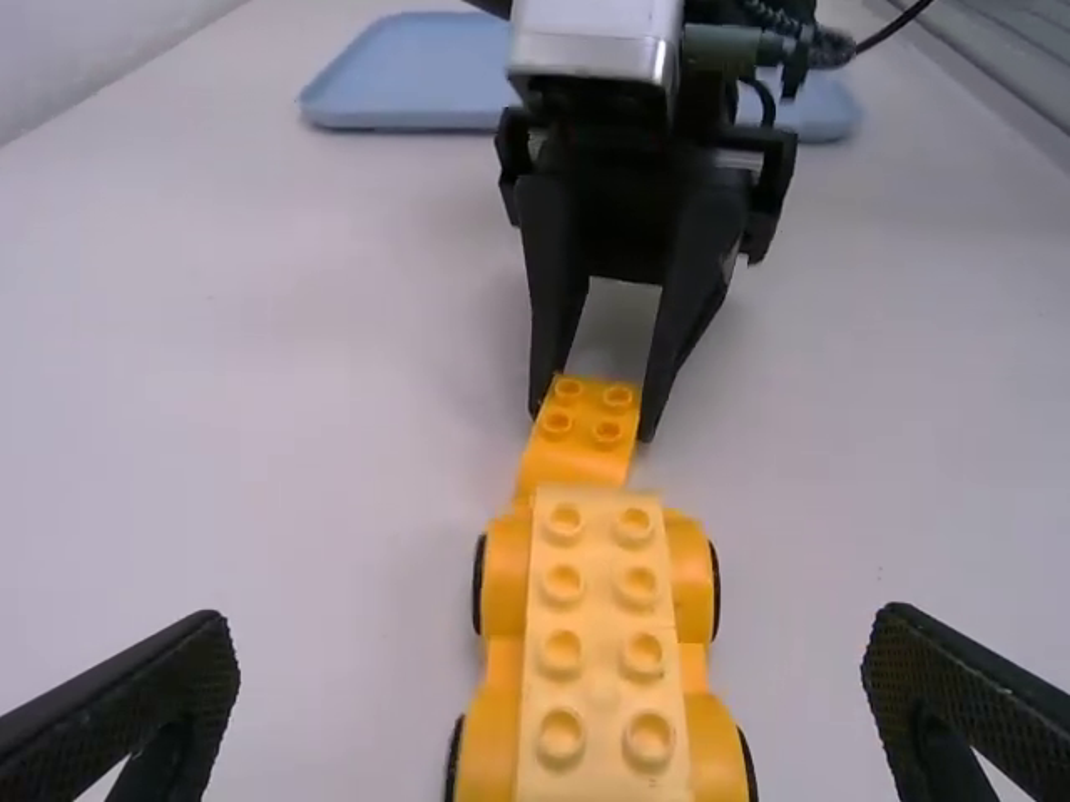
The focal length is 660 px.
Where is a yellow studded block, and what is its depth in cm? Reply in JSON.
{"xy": [604, 719], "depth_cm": 12.2}
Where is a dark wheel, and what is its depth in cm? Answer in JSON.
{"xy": [480, 543], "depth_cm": 16.8}
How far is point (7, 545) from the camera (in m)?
0.197
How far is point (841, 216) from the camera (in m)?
0.353
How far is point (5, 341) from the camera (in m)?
0.270
